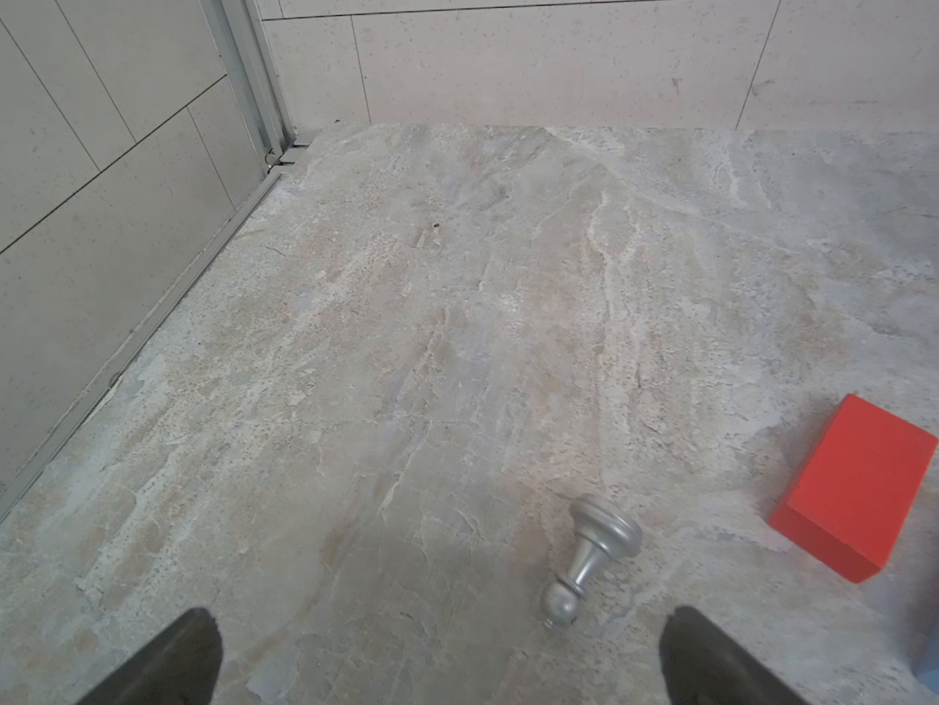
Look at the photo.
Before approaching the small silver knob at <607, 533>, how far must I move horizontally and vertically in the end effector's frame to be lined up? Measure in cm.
Aligning the claw with the small silver knob at <607, 533> in gripper coordinates takes 5.2cm right and 2.5cm down.
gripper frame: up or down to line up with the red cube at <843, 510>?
To aim directly at the red cube at <843, 510>, the end effector must shift, in its own frame, down.
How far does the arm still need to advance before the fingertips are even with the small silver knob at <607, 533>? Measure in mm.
45mm.
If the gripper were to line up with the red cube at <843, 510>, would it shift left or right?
Right, as far as I can tell.
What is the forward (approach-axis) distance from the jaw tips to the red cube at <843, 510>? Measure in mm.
About 51mm, forward only.
